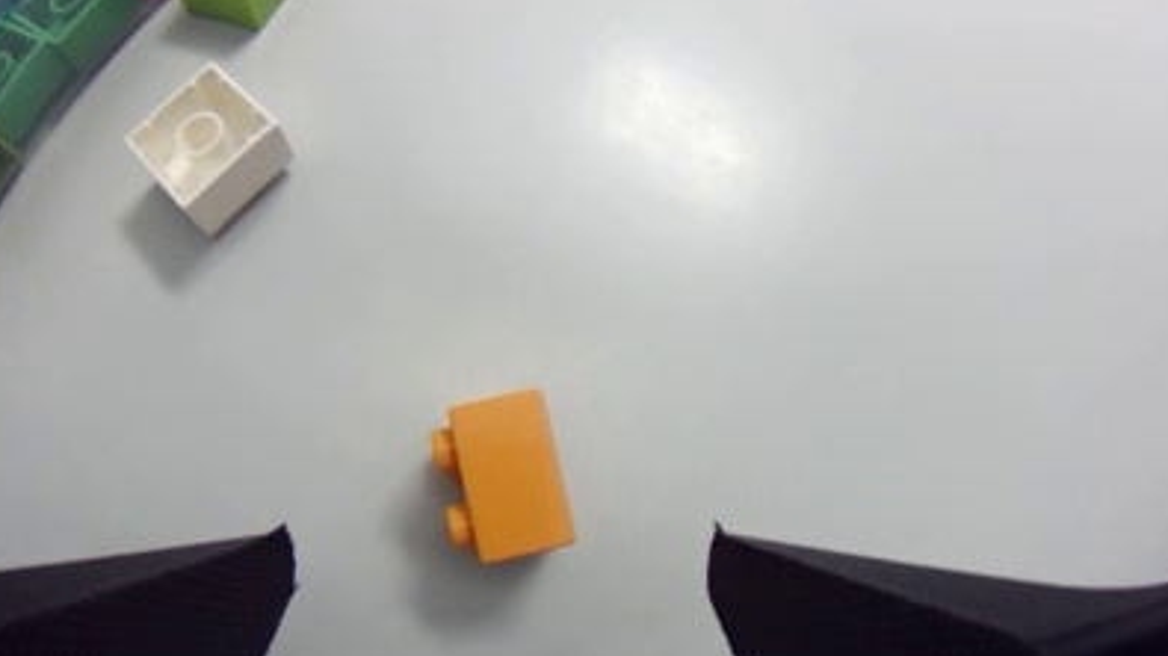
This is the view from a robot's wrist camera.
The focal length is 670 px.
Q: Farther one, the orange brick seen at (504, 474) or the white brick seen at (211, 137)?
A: white brick
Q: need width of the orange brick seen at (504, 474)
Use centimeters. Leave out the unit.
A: 2.0
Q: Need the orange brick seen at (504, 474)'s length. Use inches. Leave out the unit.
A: 1.3
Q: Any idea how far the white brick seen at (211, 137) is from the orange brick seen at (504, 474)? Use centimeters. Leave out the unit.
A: 11.1
